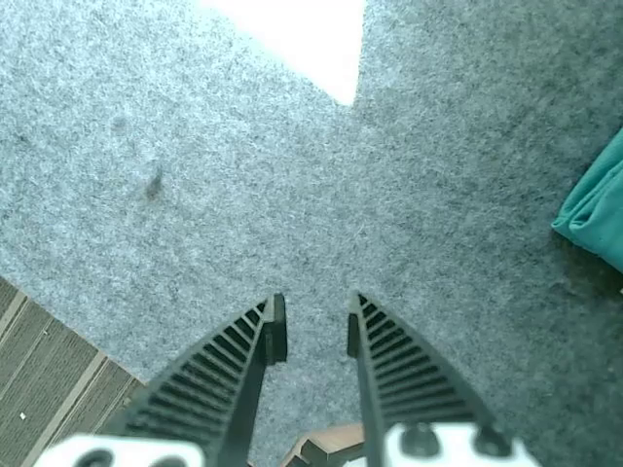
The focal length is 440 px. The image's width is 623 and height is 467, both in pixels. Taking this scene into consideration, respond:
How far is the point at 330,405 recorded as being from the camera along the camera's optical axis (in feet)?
0.82

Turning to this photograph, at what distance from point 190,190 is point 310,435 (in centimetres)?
15.6

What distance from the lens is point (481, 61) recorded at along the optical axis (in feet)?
0.72

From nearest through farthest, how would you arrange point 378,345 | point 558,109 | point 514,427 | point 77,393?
point 378,345
point 558,109
point 514,427
point 77,393

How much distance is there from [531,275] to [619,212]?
5.0 centimetres

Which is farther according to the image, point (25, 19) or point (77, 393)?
point (77, 393)

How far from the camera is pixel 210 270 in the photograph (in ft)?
0.82

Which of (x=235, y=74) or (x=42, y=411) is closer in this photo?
(x=235, y=74)

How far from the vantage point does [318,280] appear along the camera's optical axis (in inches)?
9.54

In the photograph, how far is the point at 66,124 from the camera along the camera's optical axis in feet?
0.81

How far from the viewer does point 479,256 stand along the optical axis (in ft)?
0.76

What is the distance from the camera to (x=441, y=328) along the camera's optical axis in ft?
0.77

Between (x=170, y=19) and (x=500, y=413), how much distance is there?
10.82 inches

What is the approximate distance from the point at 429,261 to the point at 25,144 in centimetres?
23.6

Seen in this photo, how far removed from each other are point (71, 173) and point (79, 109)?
36 millimetres

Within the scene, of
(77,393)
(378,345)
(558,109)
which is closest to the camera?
(378,345)

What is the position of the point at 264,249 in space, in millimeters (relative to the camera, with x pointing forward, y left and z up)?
(244, 25, -9)

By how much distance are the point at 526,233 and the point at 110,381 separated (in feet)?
3.57

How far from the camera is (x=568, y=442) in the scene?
0.24 metres

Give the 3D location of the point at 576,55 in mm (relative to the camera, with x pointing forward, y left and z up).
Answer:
(212, -129, 86)

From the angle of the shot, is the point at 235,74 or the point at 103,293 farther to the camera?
the point at 103,293

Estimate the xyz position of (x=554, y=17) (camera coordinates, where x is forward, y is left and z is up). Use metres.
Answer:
(0.211, -0.118, 0.104)

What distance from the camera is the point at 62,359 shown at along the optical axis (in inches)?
41.02
